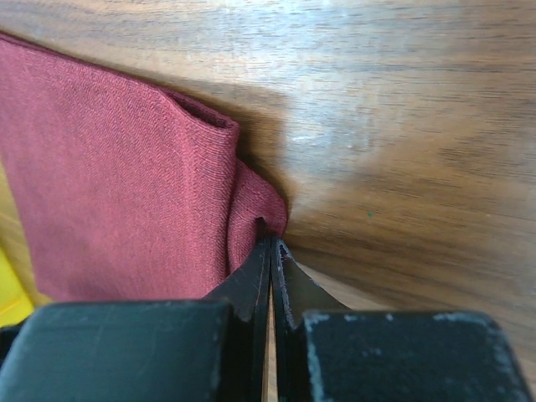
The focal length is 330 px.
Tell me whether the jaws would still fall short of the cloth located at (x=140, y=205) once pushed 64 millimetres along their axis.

No.

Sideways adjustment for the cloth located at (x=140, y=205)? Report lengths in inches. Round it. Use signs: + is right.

-3

